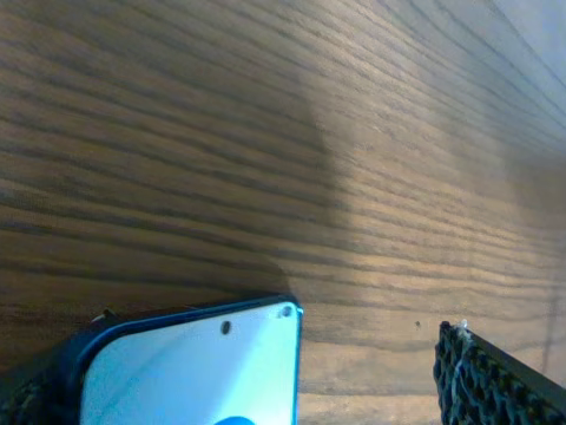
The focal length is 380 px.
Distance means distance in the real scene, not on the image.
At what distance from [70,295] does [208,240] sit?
3.8 centimetres

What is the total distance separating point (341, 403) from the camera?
0.466 feet

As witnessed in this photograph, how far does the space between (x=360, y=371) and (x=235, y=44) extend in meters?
0.125

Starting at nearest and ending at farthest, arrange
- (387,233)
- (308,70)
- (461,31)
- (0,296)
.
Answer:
(0,296) < (308,70) < (387,233) < (461,31)

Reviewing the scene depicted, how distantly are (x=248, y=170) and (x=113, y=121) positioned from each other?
0.041 meters

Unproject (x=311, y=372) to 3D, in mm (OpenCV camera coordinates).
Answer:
(10, 56, 134)

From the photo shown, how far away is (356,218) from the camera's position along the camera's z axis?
0.148 meters

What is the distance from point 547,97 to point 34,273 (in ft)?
0.968

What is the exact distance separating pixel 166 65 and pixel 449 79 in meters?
0.140

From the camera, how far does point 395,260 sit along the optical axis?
6.30 inches

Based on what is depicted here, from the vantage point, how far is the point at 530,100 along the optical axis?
234mm

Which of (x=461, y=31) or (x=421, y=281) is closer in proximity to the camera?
(x=421, y=281)

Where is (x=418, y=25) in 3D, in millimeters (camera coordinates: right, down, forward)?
(60, -84, 171)

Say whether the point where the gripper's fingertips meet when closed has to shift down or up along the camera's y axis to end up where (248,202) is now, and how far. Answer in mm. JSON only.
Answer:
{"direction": "up", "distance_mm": 37}

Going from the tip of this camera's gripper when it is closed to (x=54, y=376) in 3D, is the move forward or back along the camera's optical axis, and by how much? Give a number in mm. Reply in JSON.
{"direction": "back", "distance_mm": 21}

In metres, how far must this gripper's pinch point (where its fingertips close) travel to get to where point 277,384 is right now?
0.025

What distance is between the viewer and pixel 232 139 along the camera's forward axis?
0.117m

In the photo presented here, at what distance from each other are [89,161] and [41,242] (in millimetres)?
22

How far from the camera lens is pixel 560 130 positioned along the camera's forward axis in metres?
0.261

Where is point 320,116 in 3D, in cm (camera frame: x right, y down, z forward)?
(1.3, -3.4, 13.8)

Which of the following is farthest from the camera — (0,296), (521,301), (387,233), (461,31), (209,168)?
(521,301)

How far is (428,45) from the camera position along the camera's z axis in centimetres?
17.6

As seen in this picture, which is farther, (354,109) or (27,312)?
(354,109)

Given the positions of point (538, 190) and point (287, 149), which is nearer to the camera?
point (287, 149)

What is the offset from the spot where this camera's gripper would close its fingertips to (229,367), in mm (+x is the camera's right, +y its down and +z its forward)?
(-13, 8, 7)

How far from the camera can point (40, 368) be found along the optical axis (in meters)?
0.070

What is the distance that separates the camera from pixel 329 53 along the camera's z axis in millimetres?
141
